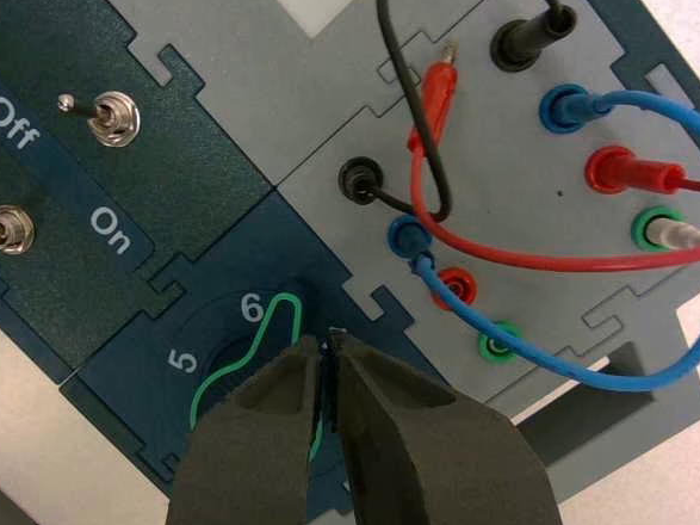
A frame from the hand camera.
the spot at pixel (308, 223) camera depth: 6 inches
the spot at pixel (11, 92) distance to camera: 6 inches
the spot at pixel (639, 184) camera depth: 5 inches
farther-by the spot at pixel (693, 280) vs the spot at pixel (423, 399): 3 inches
